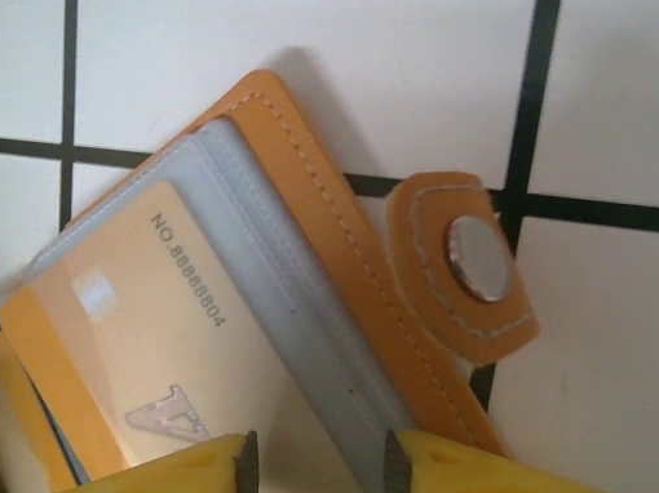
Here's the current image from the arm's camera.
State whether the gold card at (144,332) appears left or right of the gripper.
My answer: left.
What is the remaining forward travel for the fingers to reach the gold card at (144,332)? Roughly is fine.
Approximately 17 mm.
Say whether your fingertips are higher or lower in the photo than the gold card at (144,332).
The fingertips are lower in the photo.
